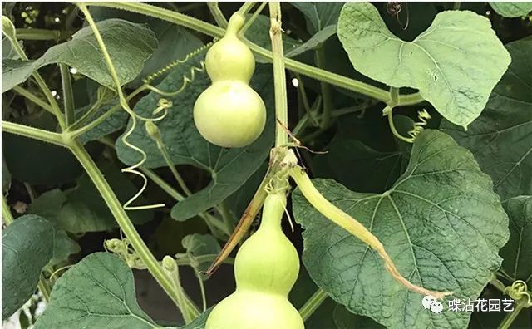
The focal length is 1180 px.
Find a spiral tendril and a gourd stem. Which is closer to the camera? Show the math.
Spiral tendril: pixel (417, 125), depth ≈ 111.6 cm
Gourd stem: pixel (353, 228), depth ≈ 86.8 cm
Compare the depths: 86.8 < 111.6
Closer to the camera: gourd stem
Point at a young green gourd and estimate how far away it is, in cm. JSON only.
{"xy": [230, 93], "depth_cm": 94.5}
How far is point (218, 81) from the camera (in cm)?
96.4
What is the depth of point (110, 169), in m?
1.43
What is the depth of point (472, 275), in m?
0.92
